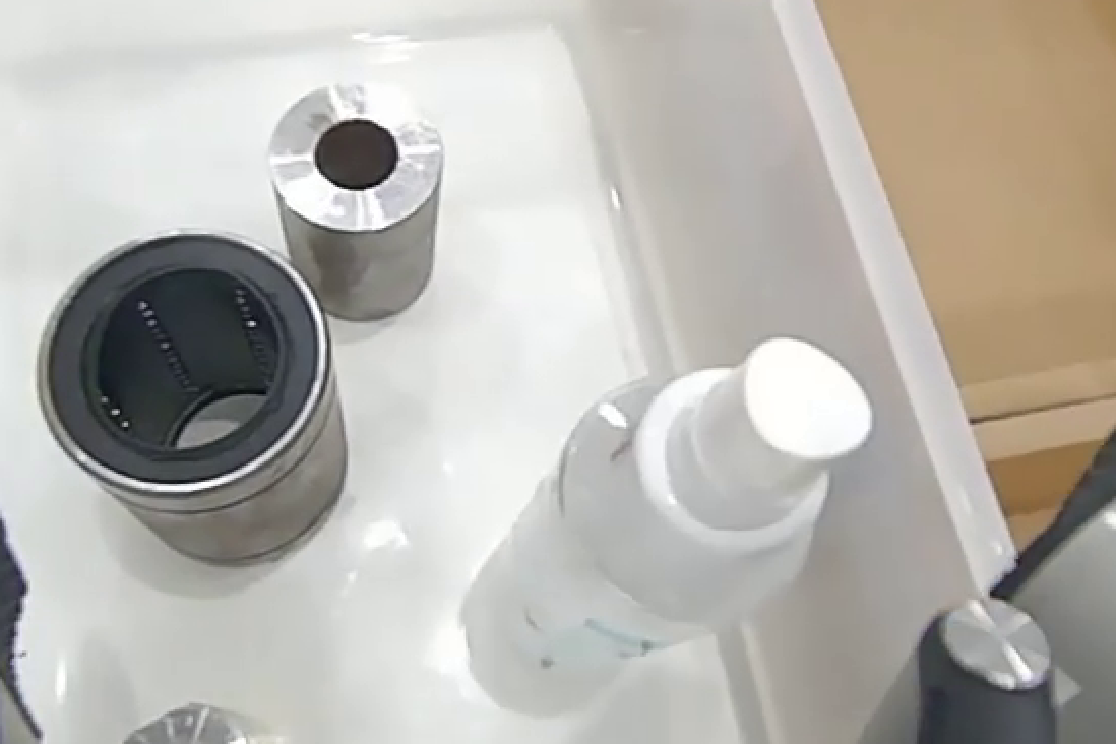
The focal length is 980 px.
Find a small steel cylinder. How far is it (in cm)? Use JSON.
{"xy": [358, 161], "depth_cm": 21.3}
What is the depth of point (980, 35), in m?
0.302
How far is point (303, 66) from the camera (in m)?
0.278
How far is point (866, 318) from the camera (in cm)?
16.2
